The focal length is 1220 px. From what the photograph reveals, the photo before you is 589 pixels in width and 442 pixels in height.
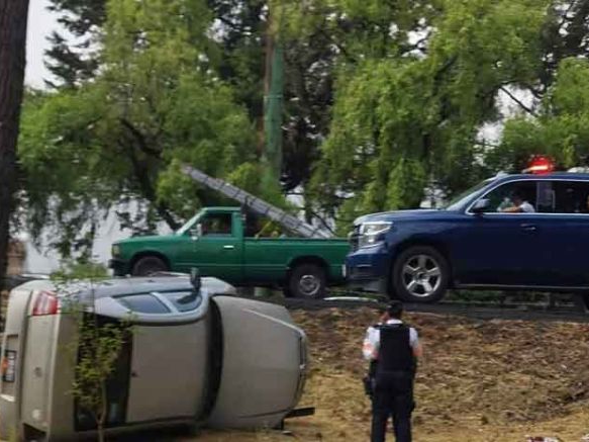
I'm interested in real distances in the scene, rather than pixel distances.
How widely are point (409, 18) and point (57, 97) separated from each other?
345 inches

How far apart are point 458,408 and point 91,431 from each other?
455 centimetres

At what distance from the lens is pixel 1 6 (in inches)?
507

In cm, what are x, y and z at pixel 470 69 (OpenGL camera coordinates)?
(339, 292, -2360)

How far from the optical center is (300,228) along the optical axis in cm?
2496

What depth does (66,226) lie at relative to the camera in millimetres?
29730

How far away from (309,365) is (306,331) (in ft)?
6.42

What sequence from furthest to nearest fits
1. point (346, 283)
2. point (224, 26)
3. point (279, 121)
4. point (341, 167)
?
point (224, 26) > point (279, 121) > point (341, 167) > point (346, 283)

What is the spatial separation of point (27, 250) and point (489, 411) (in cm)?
1940

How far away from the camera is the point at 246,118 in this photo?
29.5 meters

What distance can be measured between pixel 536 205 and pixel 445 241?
4.63ft

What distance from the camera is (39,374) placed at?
1081 centimetres

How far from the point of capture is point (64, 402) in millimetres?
10716

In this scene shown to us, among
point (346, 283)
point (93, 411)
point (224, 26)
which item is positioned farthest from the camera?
point (224, 26)

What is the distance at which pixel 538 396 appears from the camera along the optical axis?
45.3 ft

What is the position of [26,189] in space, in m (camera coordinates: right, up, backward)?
(-6.24, 0.73, -28.44)

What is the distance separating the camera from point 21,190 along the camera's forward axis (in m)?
28.5

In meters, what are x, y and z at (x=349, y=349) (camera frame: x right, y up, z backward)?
(0.68, -1.61, -15.31)

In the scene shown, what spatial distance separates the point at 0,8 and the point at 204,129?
51.5ft

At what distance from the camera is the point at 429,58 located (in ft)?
78.4

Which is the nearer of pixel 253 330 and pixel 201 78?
pixel 253 330

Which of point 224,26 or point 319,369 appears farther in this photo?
point 224,26

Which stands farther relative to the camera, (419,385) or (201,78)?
(201,78)
